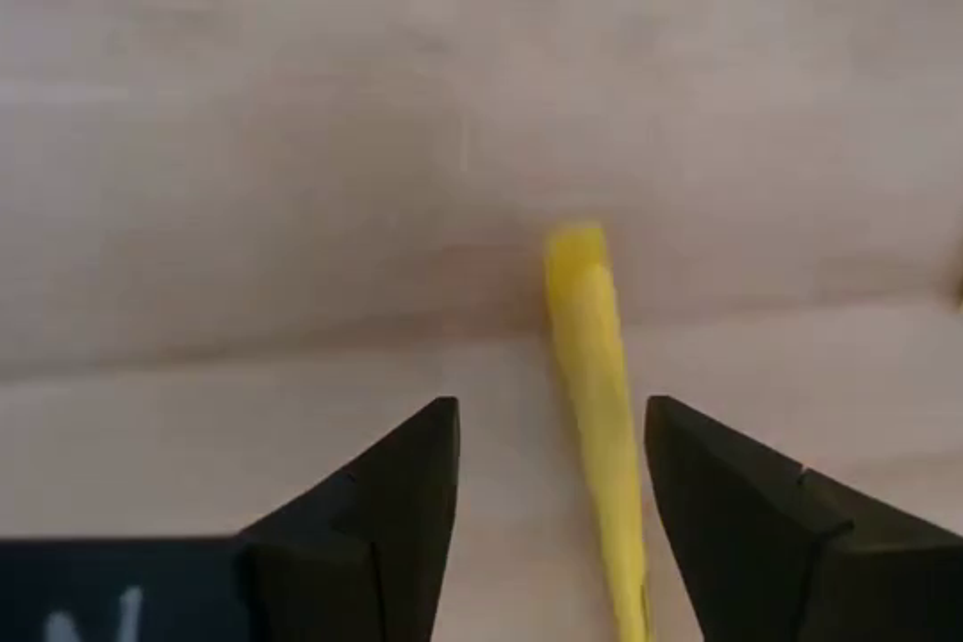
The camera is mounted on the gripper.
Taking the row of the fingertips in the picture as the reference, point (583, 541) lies below it.
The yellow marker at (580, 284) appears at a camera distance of 11.7 centimetres.
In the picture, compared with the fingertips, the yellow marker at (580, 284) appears higher.
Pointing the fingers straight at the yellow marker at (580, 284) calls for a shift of 0.5 centimetres right and 2.3 centimetres up.
